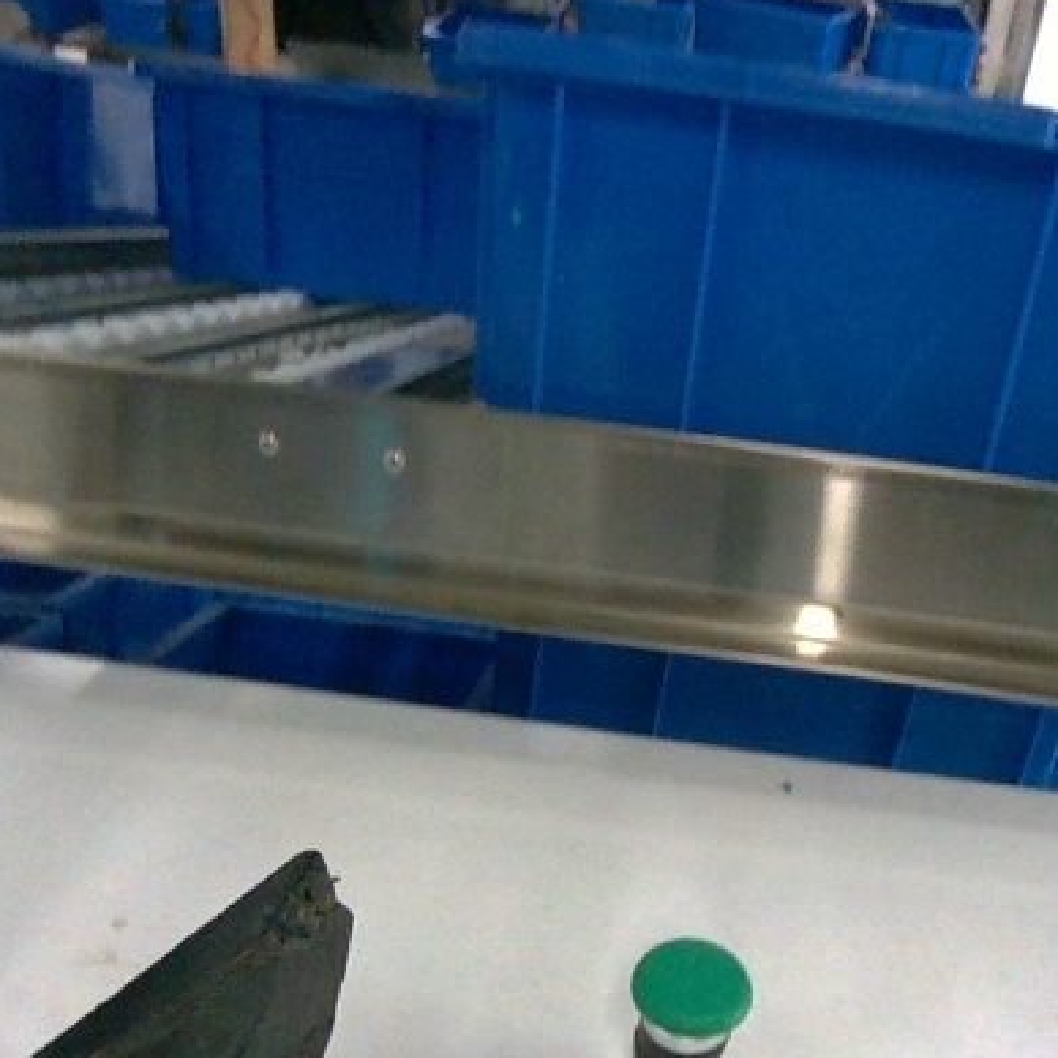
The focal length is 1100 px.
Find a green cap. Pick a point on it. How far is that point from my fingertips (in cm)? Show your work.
Where the fingertips would meet: pixel (789, 886), depth ≈ 10.1 cm
Green cap: pixel (688, 983), depth ≈ 34.3 cm
Forward = object depth − fingertip depth = 34.3 − 10.1 = 24.2 cm
Right of the fingertips ≈ -1.0 cm
Down from the fingertips ≈ 8.6 cm
Distance = √(forward² + right² + down²) = √(24.2² + (-1.0)² + 8.6²) = 25.7 cm
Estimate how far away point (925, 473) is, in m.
0.45
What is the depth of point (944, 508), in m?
0.46
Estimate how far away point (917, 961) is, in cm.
46.5
